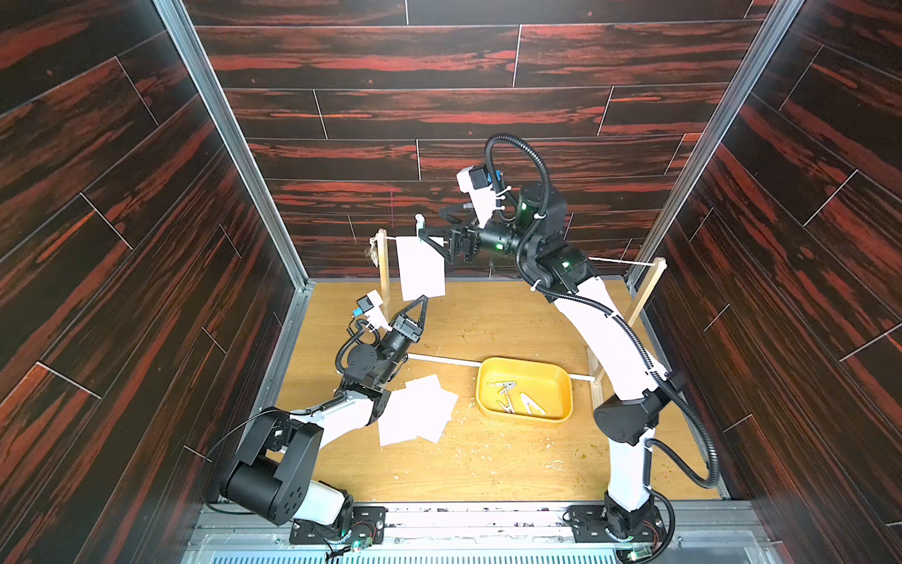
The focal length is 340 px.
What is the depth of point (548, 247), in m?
0.531
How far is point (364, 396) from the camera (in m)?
0.648
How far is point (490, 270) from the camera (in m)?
1.226
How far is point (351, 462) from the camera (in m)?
0.846
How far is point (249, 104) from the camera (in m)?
0.809
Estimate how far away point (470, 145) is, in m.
0.867
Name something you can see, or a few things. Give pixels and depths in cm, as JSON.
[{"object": "yellow plastic tray", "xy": [516, 388], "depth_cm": 96.1}]
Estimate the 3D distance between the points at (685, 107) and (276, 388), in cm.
128.2
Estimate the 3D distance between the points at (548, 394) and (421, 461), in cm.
38.3
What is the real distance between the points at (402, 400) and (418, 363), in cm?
12.1
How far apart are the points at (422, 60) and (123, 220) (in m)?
0.643
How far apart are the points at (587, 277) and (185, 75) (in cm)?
91.6
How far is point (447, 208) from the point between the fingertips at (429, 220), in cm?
4.8
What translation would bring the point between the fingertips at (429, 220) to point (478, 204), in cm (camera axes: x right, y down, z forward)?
8.3, -0.6, -7.3
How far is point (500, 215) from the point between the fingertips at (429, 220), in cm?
13.3
